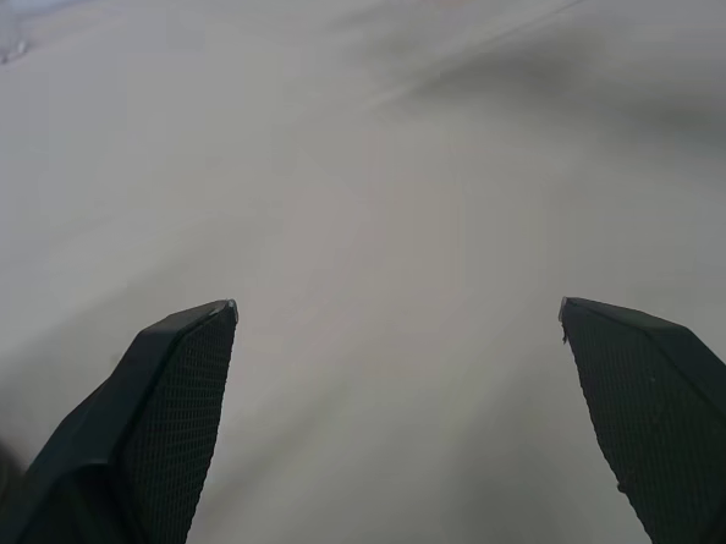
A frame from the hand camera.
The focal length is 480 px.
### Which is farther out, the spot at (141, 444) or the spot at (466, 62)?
the spot at (466, 62)

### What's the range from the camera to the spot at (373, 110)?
33cm

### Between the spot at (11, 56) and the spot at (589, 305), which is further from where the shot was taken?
the spot at (11, 56)

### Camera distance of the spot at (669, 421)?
7cm

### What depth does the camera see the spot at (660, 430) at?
7cm

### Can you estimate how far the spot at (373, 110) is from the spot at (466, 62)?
10cm

